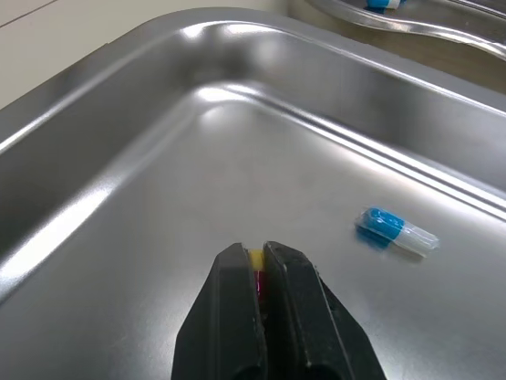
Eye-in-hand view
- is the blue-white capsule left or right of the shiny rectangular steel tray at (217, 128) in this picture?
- right
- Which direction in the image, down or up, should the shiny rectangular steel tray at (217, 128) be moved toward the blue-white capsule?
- down
